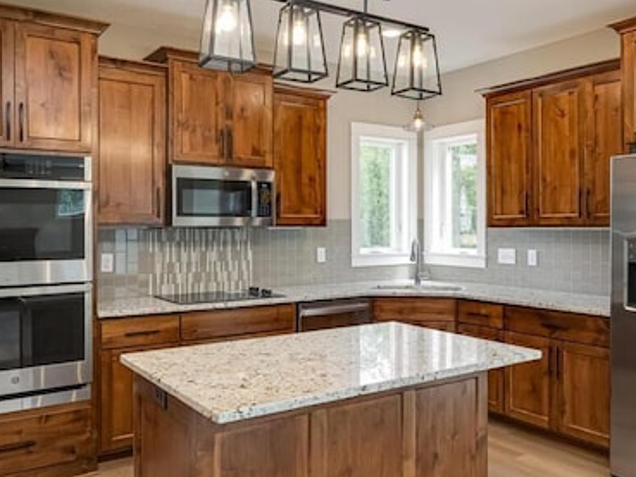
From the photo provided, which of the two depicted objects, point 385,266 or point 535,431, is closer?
point 535,431

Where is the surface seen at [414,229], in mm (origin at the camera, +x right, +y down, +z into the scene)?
(881, -78, 5791)

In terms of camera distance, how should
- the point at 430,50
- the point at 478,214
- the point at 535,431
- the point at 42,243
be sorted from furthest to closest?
the point at 478,214 → the point at 535,431 → the point at 42,243 → the point at 430,50

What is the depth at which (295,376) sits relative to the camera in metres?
2.20

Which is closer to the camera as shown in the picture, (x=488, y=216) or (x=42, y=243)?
(x=42, y=243)

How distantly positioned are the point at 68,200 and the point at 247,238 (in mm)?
1523

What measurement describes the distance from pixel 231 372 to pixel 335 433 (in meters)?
0.43

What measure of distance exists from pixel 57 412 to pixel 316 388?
2201 millimetres

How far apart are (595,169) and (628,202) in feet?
2.35

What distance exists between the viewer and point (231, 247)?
15.8 feet

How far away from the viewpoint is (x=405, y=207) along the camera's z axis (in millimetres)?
5767

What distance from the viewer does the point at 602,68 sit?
154 inches

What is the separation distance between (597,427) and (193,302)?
102 inches

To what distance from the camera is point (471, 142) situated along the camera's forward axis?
5.38m

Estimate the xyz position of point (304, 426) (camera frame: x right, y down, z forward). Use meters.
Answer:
(-0.04, 0.65, 2.26)

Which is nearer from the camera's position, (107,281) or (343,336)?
(343,336)

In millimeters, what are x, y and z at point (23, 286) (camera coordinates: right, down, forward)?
(-1535, 252, 3501)

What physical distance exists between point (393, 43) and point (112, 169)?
2194 millimetres

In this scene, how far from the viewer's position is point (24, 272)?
138 inches

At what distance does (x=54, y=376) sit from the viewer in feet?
11.9

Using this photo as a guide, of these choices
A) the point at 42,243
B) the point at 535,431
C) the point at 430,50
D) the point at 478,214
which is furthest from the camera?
the point at 478,214

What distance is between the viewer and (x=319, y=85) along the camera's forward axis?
17.3 ft

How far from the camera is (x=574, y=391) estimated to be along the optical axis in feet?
12.7
